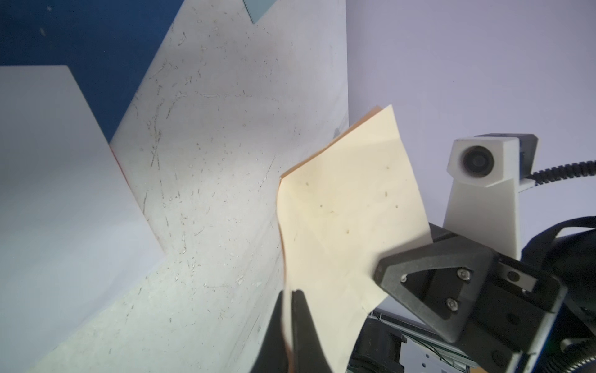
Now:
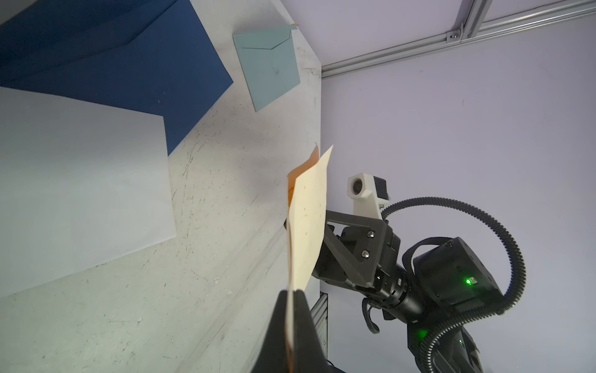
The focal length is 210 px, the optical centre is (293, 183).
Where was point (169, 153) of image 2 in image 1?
[111, 136]
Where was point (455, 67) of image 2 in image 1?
out of view
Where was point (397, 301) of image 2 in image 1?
moved
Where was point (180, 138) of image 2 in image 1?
[124, 102]
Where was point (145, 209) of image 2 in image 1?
[98, 244]
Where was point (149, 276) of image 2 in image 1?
[141, 322]
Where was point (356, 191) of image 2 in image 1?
moved
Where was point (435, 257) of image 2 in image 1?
moved
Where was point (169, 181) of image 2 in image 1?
[130, 184]
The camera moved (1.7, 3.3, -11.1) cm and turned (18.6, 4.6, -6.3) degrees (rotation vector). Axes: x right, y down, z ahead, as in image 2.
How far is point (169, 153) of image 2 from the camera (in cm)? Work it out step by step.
Match in image 1: (111, 136)
Lens distortion: small
Corrected for the turn = (111, 136) rotated by (-18.6, -4.6, 6.3) degrees = (90, 183)
Disparity in x = 90 - 169 = -79 px
Pixels from centre = 90 - 293 = -203 px
Depth = (focal length * move right - pixels from centre * move ahead) / disparity = (210 * 1.7 - (-203) * (-11.1)) / (-79) = (357 - 2253.3) / (-79) = -1896.3 / (-79) = 24.0 cm
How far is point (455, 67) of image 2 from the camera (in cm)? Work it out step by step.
Match in image 1: out of view, so can't triangulate
Depth by eye: about 57.2 cm
